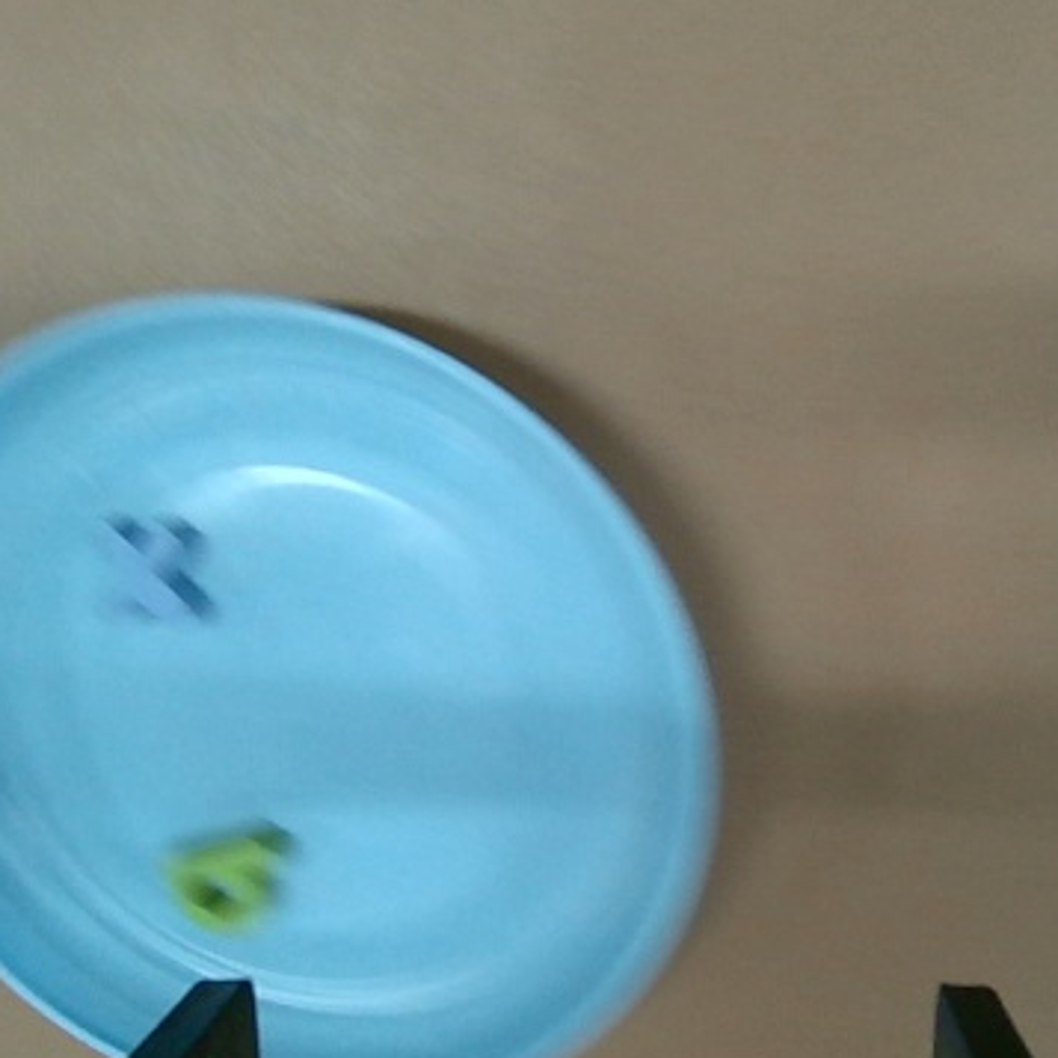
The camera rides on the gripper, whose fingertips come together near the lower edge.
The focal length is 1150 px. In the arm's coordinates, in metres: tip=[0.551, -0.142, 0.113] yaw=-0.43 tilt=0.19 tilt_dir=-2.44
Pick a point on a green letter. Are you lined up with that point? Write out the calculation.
Green letter: at (232, 875)
Going straight down, the gripper lands at: (656, 775)
Error right in the picture ≈ -0.108 m
Error up in the picture ≈ -0.033 m
Picture right, in the arm's axes = (cos(yaw), sin(yaw)) = (cos(-0.43), sin(-0.43)) = (0.909, -0.417)
Picture up, in the arm's axes = (-sin(yaw), cos(yaw)) = (0.417, 0.909)
Move = error right * picture right + error up * picture up = -0.108 * (0.909, -0.417) + (-0.033) * (0.417, 0.909) = (-0.112, 0.015) m
New position = tip + move = (0.551, -0.142) + (-0.112, 0.015) = (0.439, -0.127) m
Length of the move = sqrt((-0.112)^2 + 0.015^2) = 0.113 m
Lined up (within 0.02 m)? 0.113 >= 0.02, so no
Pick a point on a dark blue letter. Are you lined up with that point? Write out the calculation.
Dark blue letter: at (158, 570)
Going straight down, the gripper lands at: (656, 775)
Error right in the picture ≈ -0.116 m
Error up in the picture ≈ 0.046 m
Picture right, in the arm's axes = (cos(yaw), sin(yaw)) = (cos(-0.43), sin(-0.43)) = (0.909, -0.417)
Picture up, in the arm's axes = (-sin(yaw), cos(yaw)) = (0.417, 0.909)
Move = error right * picture right + error up * picture up = -0.116 * (0.909, -0.417) + 0.046 * (0.417, 0.909) = (-0.086, 0.090) m
New position = tip + move = (0.551, -0.142) + (-0.086, 0.090) = (0.465, -0.052) m
Length of the move = sqrt((-0.086)^2 + 0.090^2) = 0.124 m
Lined up (within 0.02 m)? 0.124 >= 0.02, so no
